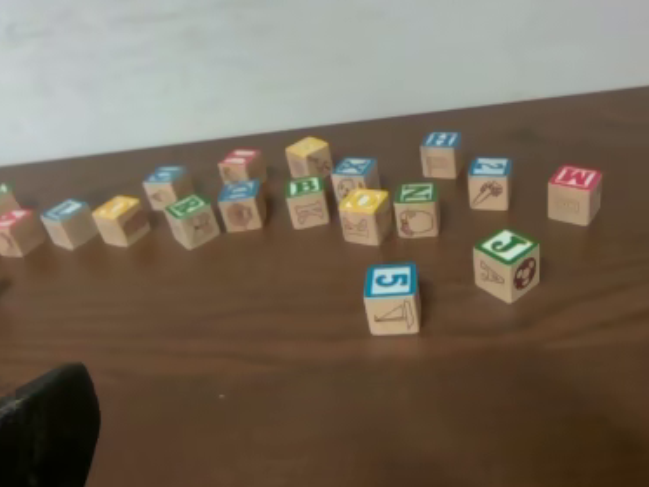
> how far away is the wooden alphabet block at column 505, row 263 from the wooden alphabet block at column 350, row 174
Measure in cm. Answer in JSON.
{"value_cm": 16.2}
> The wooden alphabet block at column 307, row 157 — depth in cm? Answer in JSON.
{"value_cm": 49.6}
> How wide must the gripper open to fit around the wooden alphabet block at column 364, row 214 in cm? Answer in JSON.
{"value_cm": 3.7}
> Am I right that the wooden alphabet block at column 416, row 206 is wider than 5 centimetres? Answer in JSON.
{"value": false}
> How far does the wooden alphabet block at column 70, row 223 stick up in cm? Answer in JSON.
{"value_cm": 3.4}
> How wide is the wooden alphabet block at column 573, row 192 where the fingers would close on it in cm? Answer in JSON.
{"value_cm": 3.4}
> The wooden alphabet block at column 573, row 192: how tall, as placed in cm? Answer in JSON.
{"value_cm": 3.1}
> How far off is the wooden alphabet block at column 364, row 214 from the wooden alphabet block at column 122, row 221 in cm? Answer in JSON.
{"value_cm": 20.6}
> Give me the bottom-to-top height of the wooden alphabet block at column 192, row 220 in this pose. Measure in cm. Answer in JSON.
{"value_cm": 3.3}
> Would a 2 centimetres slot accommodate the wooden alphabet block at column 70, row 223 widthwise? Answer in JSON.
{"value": false}
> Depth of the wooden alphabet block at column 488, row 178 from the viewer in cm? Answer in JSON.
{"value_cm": 42.4}
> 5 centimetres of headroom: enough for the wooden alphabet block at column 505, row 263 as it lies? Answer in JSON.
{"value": true}
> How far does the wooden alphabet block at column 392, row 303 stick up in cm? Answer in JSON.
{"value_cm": 3.3}
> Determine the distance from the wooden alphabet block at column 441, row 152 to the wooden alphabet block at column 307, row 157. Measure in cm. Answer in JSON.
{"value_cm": 11.7}
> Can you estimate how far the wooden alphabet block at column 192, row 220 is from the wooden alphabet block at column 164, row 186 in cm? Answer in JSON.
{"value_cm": 6.9}
